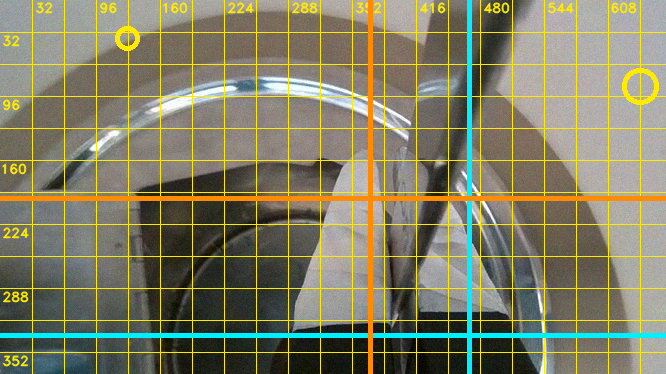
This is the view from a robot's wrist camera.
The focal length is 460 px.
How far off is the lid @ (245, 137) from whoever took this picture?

233 millimeters

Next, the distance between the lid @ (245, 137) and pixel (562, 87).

173 millimeters

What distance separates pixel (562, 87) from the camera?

247 millimeters

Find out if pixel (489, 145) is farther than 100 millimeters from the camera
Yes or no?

Yes

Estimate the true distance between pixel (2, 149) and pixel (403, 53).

211 millimeters

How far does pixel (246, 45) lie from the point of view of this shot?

252 millimeters

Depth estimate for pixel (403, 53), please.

250 millimeters

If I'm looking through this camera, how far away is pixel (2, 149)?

230 millimeters

